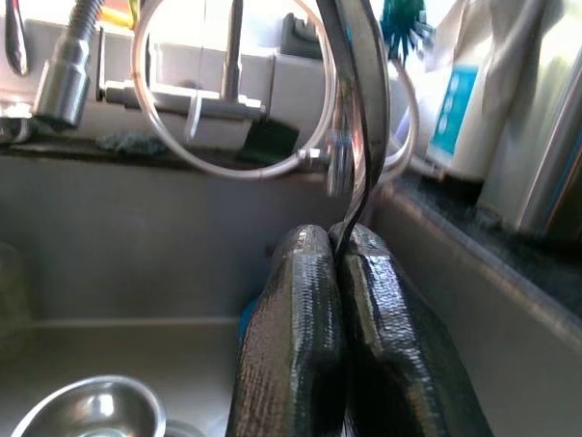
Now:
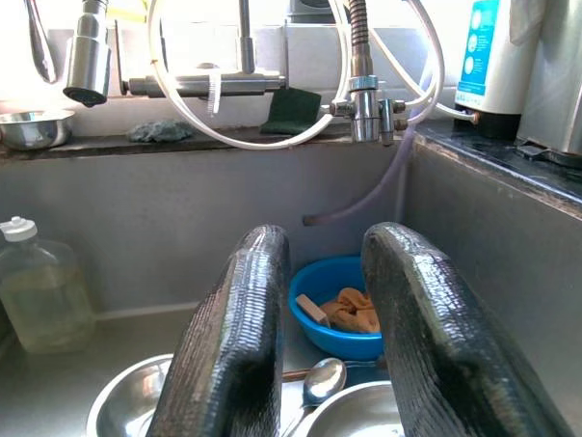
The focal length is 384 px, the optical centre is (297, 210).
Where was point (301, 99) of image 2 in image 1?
[279, 131]
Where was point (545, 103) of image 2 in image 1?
[506, 176]
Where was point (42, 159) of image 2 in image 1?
[0, 156]
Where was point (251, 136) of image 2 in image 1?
[225, 161]
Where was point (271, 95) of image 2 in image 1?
[250, 122]
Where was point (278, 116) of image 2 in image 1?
[255, 144]
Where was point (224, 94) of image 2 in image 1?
[203, 116]
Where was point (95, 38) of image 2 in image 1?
[75, 64]
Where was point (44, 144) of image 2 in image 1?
[5, 140]
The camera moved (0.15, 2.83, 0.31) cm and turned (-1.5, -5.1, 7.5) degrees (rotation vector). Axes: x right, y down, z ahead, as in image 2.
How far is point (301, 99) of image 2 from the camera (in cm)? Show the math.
In image 1: (279, 131)
Lens distortion: small
With the camera's turn undone = (279, 131) rotated by (1.5, 5.1, -7.5) degrees = (302, 121)
Shift in y = 121 - 99 = 22 px
Pixels from centre = 121 - 210 = -89 px
Depth = (focal length * move down - pixels from centre * move ahead) / shift = (384 * 2.83 - (-89) * 0.31) / 22 = (1086.72 - (-27.59)) / 22 = 1114.31 / 22 = 50.7 cm
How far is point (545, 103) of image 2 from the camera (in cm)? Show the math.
In image 1: (506, 176)
Lens distortion: small
With the camera's turn undone = (506, 176) rotated by (1.5, 5.1, -7.5) degrees = (546, 133)
Shift in y = 133 - 103 = 30 px
Pixels from centre = 133 - 210 = -77 px
Depth = (focal length * move down - pixels from centre * move ahead) / shift = (384 * 2.83 - (-77) * 0.31) / 30 = (1086.72 - (-23.87)) / 30 = 1110.59 / 30 = 37.0 cm
